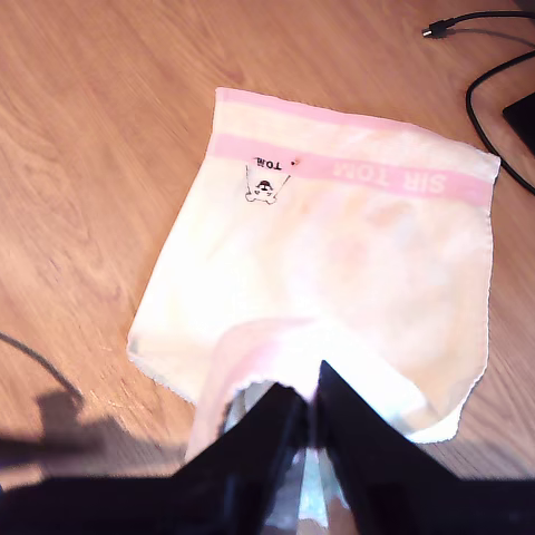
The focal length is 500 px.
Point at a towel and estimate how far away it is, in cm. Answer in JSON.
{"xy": [329, 240], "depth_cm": 37.1}
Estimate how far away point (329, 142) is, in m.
0.40
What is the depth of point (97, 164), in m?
0.37
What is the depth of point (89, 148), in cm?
37.6
